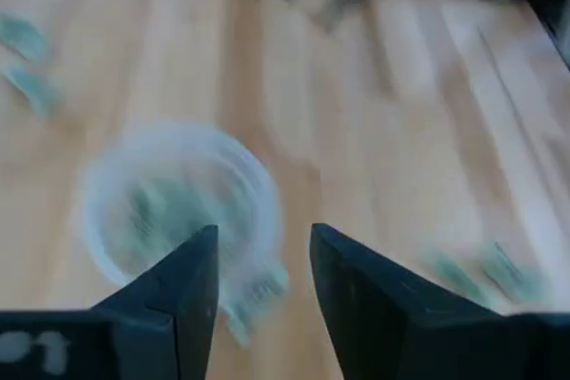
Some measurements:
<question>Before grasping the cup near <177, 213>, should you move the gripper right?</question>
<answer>no</answer>
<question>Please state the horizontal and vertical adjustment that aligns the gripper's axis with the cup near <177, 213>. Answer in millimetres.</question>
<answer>left: 47 mm, down: 46 mm</answer>
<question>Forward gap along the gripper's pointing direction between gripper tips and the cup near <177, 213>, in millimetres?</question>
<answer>116 mm</answer>
